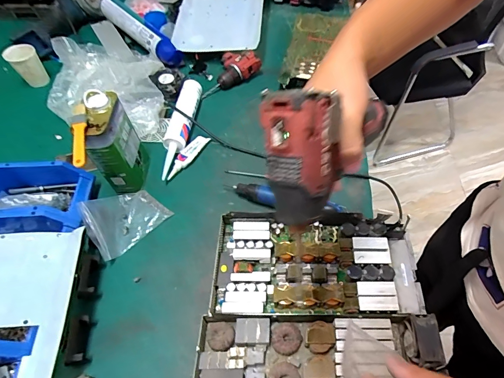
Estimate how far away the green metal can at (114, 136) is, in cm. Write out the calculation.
Endpoints: (86, 92), (136, 192)
Actual size ≈ 23.2 cm
Apparent size = √((136 − 86)² + (192 − 92)²) = 112 px
Focal length ≈ 330 px
Depth = focal length × actual size ÷ apparent size = 330 × 23.2 ÷ 112 = 68.4 cm
